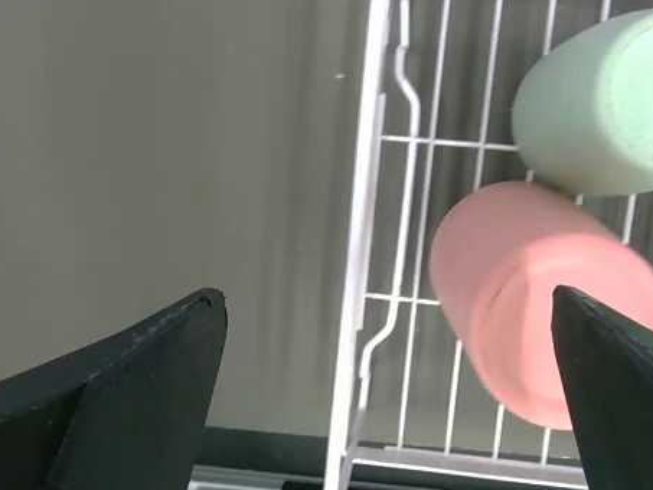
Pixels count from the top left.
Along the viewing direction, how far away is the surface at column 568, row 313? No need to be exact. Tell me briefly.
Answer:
The surface at column 568, row 313 sits about 129 mm away.
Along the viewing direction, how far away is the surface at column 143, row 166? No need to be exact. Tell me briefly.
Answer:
The surface at column 143, row 166 sits about 363 mm away.
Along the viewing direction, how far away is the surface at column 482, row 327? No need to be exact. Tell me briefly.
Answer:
The surface at column 482, row 327 sits about 163 mm away.
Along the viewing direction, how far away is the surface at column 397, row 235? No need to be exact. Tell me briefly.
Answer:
The surface at column 397, row 235 sits about 339 mm away.
